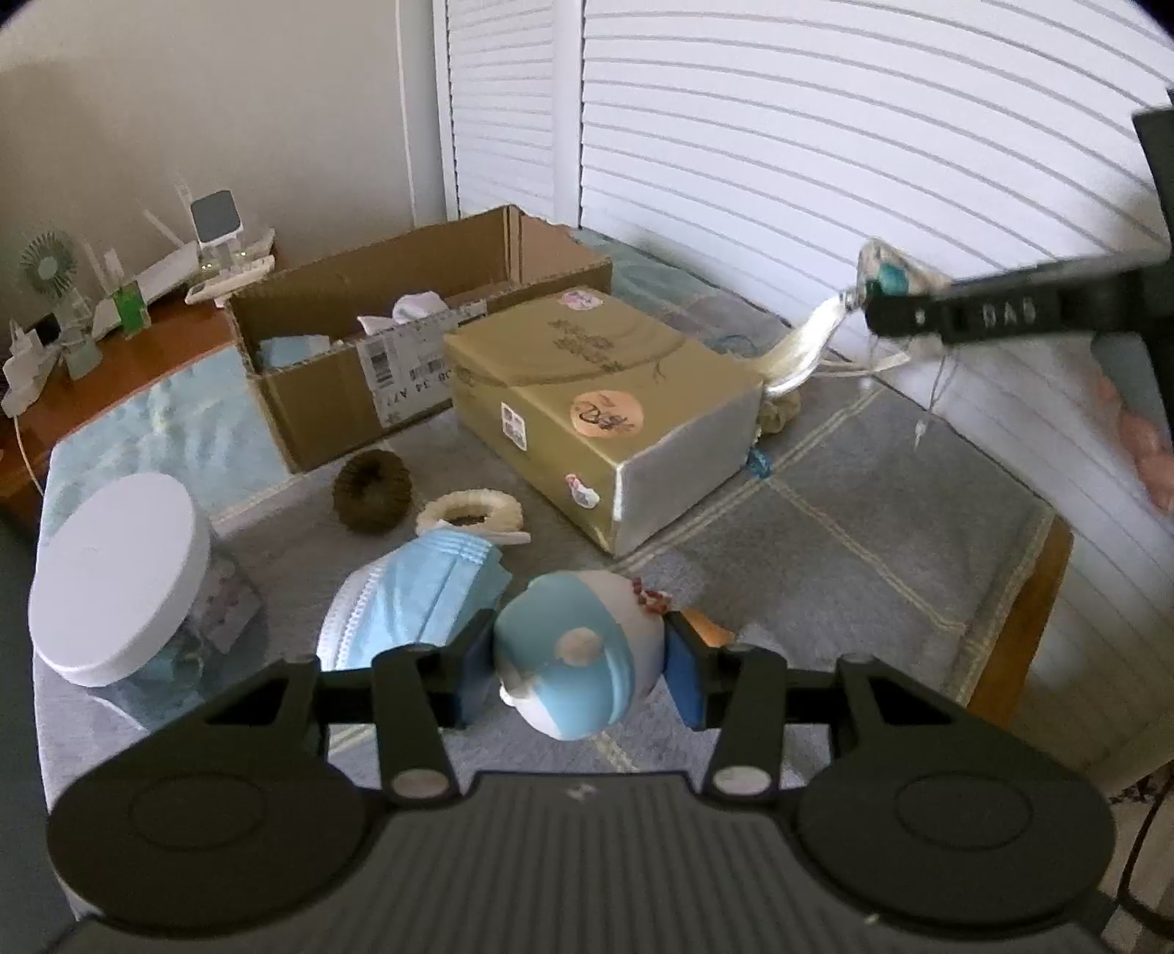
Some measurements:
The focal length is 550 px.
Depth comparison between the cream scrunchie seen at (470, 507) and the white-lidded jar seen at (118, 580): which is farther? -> The cream scrunchie.
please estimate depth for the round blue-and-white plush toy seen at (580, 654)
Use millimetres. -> Approximately 124mm.
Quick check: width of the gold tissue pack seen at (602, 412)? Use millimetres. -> Approximately 142mm.
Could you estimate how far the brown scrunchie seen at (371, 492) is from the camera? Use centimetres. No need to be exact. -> Approximately 26cm.
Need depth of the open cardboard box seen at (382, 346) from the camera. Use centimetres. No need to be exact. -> Approximately 26cm.
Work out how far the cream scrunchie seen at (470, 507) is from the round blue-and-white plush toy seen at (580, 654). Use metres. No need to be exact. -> Approximately 0.14m.
